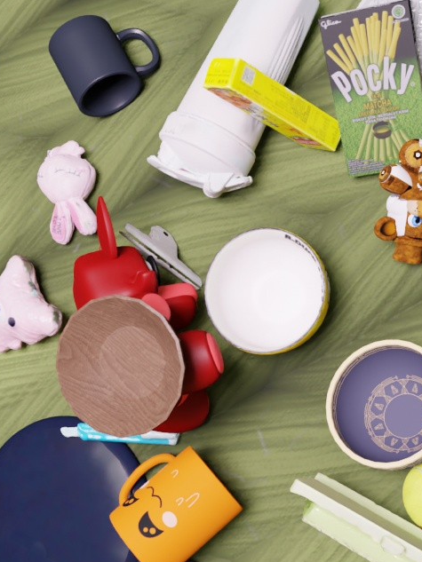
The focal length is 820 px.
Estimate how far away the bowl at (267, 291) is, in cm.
77.1
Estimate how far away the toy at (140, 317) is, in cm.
76.8
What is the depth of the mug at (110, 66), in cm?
86.4
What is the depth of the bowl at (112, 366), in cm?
67.4
